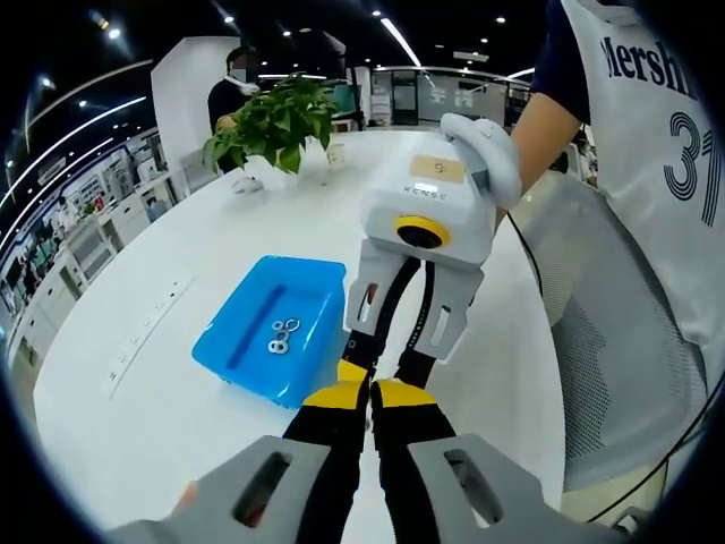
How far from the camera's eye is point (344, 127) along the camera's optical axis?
2729 millimetres

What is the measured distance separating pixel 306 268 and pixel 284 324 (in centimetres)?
7.5

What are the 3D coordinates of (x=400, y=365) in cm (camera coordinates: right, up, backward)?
(2.1, -5.9, -14.5)

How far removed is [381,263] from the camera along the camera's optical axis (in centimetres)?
16.2

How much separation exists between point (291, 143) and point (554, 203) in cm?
59.8

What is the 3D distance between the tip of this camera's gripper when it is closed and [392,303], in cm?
6.3

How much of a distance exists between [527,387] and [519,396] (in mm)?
15

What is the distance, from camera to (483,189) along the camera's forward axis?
108 mm

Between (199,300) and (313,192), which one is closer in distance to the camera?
(199,300)

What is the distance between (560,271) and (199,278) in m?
0.617

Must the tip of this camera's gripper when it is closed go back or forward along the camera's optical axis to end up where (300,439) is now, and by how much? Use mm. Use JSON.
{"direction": "back", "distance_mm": 56}

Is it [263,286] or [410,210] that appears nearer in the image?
[410,210]

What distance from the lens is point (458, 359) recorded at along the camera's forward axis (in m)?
0.226

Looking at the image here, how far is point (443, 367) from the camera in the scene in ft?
0.730

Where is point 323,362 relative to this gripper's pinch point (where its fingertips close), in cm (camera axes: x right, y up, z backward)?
(-4.9, -3.4, -12.2)

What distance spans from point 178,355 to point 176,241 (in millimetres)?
409

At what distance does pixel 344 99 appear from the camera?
1421mm

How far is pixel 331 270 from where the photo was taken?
0.923ft

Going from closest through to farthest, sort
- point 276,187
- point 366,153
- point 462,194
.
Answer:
point 462,194 < point 276,187 < point 366,153

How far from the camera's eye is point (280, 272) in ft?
1.014

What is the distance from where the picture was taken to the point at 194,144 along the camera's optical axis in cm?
191.4

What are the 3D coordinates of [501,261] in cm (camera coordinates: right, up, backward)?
(21.5, 2.0, -34.1)

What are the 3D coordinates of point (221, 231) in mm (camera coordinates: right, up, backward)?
(-348, 101, -492)

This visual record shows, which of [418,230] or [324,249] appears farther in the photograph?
[324,249]

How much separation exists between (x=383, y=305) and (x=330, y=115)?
574mm

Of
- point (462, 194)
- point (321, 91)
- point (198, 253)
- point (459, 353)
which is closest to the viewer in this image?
point (462, 194)

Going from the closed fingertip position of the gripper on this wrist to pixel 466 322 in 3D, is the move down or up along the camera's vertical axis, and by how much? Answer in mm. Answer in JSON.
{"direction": "up", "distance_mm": 28}
